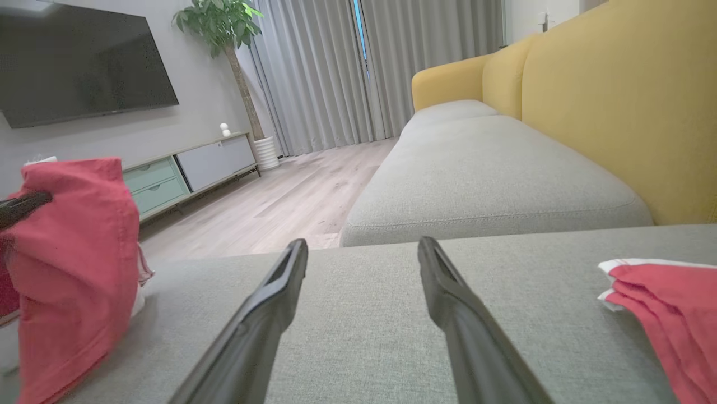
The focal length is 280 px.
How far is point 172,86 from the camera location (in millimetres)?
2440

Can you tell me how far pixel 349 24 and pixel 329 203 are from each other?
2.524 metres

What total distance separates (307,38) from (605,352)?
3.916 metres

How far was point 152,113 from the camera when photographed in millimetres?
2259

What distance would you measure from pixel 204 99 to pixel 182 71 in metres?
0.296

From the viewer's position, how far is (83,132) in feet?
5.896

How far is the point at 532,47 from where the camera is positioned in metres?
1.134

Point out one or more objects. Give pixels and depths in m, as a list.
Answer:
- sofa (617, 112): 0.541 m

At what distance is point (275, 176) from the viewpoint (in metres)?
2.900

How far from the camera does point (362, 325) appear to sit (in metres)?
0.247

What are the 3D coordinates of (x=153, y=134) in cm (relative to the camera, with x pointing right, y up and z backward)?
(-169.5, 74.4, -225.1)

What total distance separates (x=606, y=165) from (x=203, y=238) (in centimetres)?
185.2

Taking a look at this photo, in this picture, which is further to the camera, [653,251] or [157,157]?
[157,157]

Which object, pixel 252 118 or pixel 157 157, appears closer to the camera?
pixel 157 157

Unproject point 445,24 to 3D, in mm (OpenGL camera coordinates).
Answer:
(918, 2102, -2851)

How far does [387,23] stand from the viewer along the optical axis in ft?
9.790

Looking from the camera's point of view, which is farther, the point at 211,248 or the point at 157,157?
the point at 157,157

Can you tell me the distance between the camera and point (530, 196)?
48.2 cm
